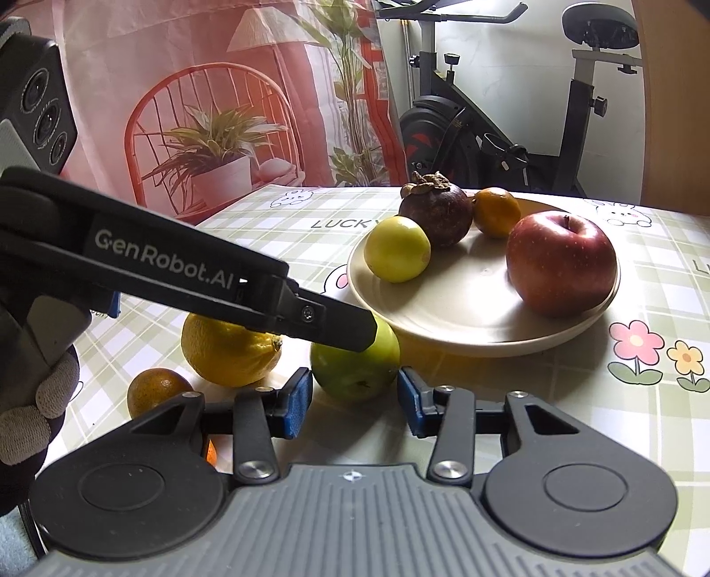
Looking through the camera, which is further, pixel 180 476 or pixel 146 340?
pixel 146 340

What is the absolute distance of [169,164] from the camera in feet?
1.921

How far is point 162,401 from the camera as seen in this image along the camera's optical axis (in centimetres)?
14.9

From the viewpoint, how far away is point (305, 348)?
0.213m

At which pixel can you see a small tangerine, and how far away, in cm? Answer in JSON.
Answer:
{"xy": [155, 393], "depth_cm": 14.9}

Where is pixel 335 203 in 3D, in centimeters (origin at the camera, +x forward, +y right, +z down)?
(43.7, -2.3, -12.2)

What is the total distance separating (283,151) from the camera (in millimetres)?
736

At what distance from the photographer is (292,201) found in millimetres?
489

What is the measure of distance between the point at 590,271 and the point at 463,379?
8.9 cm

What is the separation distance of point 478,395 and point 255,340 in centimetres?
11.8

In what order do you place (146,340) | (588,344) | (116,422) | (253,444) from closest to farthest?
1. (253,444)
2. (588,344)
3. (116,422)
4. (146,340)

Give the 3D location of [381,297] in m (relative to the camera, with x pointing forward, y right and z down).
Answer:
(0.230, 0.020, 0.002)

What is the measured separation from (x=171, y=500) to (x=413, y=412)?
0.260 feet

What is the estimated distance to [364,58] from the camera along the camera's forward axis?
887mm

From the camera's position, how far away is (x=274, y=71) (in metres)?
0.656

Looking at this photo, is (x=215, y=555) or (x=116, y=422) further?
(x=116, y=422)

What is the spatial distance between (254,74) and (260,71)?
1.9 cm

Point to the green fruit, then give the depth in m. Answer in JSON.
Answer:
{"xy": [351, 369], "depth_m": 0.133}

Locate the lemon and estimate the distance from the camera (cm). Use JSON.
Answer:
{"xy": [226, 351], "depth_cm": 16.2}

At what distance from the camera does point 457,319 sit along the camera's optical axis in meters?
0.199
